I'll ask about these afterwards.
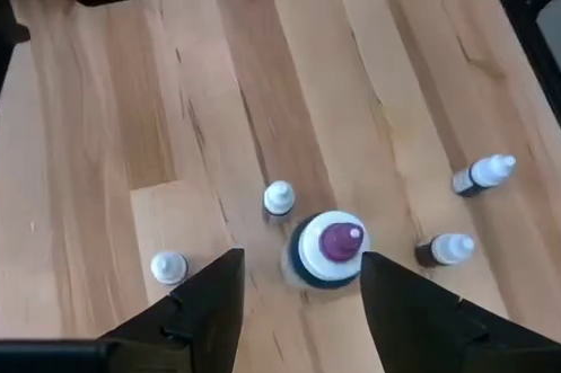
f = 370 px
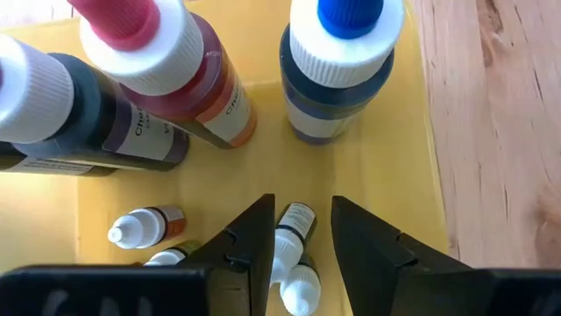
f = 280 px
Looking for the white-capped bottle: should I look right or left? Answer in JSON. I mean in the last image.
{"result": "left"}

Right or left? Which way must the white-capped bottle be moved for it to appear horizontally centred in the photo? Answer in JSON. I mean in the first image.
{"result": "left"}

